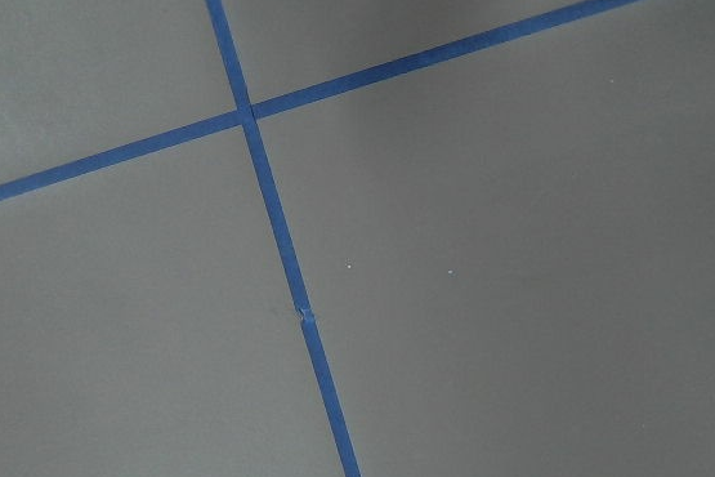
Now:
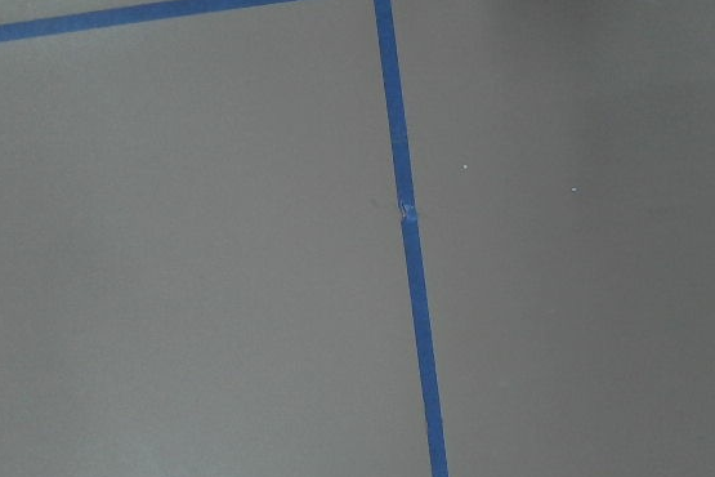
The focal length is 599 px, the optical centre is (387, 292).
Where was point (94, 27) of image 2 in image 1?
[8, 197]
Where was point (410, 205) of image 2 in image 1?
[306, 308]
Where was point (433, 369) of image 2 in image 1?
[351, 452]
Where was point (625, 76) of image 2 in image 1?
[480, 162]
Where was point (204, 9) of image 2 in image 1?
[98, 166]
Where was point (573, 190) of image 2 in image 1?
[451, 271]
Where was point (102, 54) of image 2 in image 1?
[18, 219]
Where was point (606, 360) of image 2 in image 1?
[507, 421]
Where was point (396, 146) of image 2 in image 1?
[284, 258]
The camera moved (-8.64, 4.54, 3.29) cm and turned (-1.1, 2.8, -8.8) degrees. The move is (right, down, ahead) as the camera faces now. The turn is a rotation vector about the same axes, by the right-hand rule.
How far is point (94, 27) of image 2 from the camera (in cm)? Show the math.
Match in image 1: (8, 197)
Lens distortion: small
Without the rotation = (8, 197) rotated by (1.1, -2.8, 8.8) degrees = (-15, 121)
Parallax in x = -15 - 94 = -109 px
Pixels from centre = -15 - 387 = -402 px
Depth = (focal length * move right - pixels from centre * move ahead) / parallax = (599 * (-8.64) - (-402) * 3.29) / (-109) = (-5175.36 - (-1322.58)) / (-109) = -3852.78 / (-109) = 35.3 cm
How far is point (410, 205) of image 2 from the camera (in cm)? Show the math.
Match in image 1: (306, 308)
Lens distortion: small
Without the rotation = (306, 308) rotated by (1.1, -2.8, 8.8) degrees = (275, 282)
Parallax in x = 275 - 410 = -135 px
Pixels from centre = 275 - 387 = -112 px
Depth = (focal length * move right - pixels from centre * move ahead) / parallax = (599 * (-8.64) - (-112) * 3.29) / (-135) = (-5175.36 - (-368.48)) / (-135) = -4806.88 / (-135) = 35.6 cm
